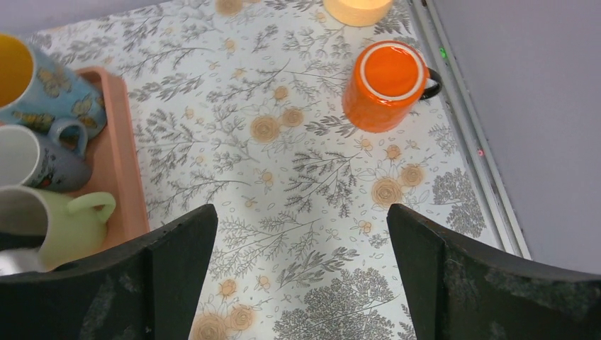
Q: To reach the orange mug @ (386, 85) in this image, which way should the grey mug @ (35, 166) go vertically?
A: Up
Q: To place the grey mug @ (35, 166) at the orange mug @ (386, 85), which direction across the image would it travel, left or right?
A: Right
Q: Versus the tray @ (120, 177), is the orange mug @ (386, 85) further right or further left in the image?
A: Right
